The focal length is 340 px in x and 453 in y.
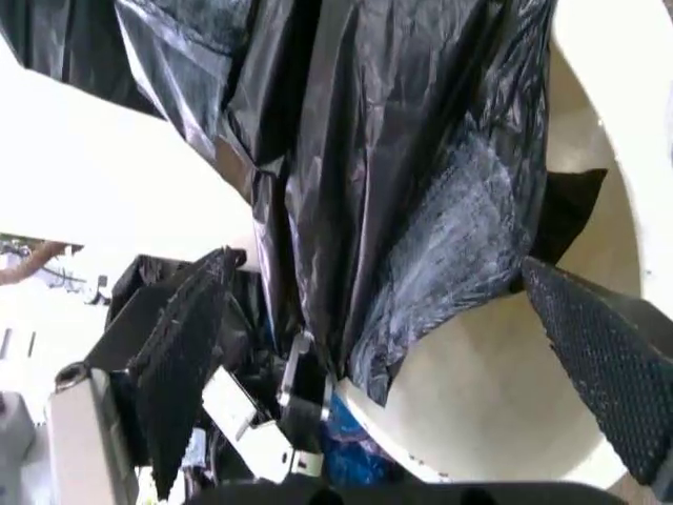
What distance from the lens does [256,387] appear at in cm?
69.0

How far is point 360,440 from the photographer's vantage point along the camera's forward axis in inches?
28.55

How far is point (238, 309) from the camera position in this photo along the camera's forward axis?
2.544 feet
